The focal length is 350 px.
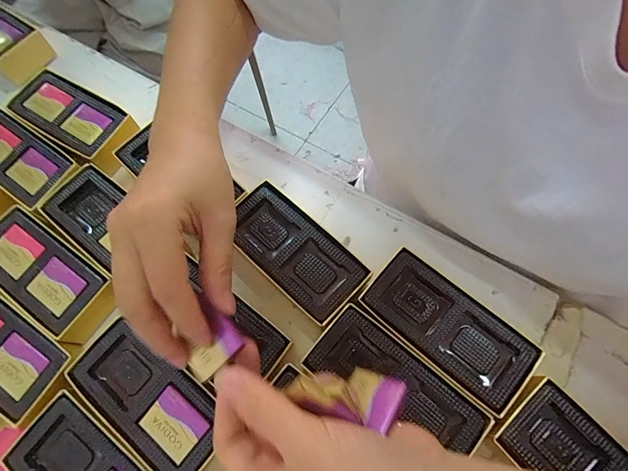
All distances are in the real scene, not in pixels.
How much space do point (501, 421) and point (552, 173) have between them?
15.2cm

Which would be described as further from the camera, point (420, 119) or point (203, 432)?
point (420, 119)

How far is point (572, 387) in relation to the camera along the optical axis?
0.256 metres

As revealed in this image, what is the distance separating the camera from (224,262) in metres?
0.191

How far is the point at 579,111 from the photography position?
0.601 feet

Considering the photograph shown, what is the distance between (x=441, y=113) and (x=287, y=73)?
3.897ft

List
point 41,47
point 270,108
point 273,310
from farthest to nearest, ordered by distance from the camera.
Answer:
point 270,108, point 41,47, point 273,310

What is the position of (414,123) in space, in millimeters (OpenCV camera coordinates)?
(68, -76, 248)

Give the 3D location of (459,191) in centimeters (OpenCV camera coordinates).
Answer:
(10.1, -3.0, 25.2)

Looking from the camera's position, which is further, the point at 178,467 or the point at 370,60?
the point at 370,60

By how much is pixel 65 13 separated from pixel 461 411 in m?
0.826

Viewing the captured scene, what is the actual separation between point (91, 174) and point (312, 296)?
0.212 metres

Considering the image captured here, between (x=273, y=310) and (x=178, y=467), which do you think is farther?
(x=273, y=310)

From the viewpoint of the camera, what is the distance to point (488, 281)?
28.8cm

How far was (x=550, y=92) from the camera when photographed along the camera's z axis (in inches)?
7.38

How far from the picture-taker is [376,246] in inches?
11.86

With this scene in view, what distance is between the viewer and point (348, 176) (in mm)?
1182

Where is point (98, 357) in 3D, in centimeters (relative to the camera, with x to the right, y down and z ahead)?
(-15.1, 8.5, 23.5)

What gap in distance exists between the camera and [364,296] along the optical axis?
0.252 meters

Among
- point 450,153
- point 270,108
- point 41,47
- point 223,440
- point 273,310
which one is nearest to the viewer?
point 223,440

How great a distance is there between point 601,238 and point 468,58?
0.408ft

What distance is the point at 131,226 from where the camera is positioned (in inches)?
6.22

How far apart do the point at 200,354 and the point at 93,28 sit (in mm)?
689
